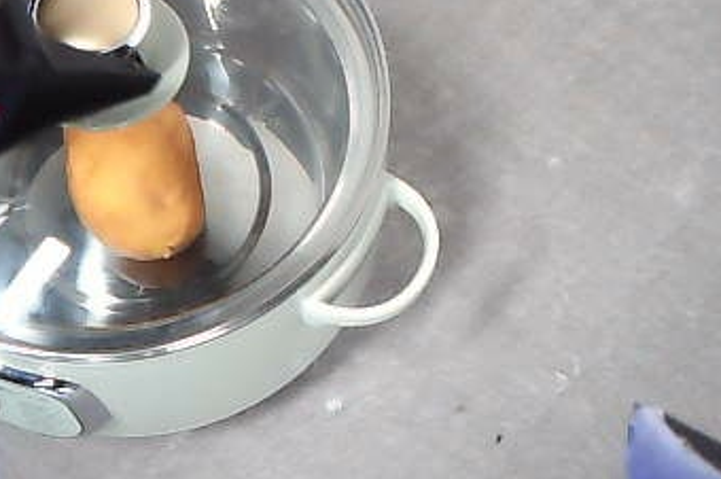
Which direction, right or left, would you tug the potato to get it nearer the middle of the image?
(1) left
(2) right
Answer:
(2) right
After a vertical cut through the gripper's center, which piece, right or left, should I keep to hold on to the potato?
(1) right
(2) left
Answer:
(2) left
